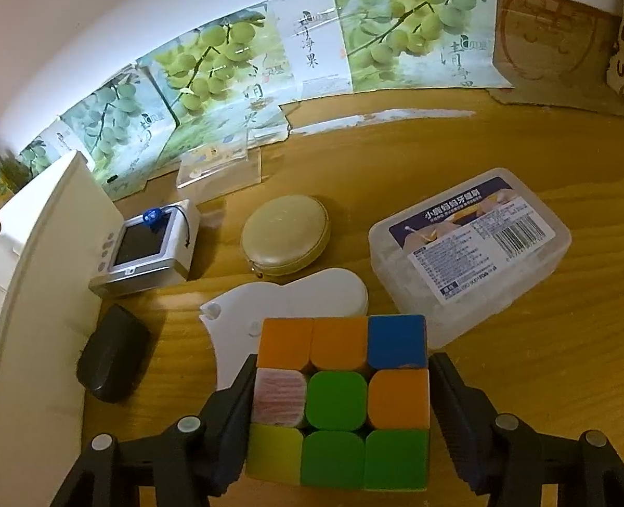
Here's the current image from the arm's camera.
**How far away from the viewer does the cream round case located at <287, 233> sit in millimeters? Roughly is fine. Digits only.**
179

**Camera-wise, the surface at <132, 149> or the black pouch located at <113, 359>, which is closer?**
black pouch located at <113, 359>

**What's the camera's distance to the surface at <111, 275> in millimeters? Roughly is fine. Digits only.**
193

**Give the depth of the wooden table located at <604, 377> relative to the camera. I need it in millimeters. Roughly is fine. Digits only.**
99

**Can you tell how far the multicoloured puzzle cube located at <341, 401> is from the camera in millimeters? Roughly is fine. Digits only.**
84

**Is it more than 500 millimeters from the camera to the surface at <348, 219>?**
no

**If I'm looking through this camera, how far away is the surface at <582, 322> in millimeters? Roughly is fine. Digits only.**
119

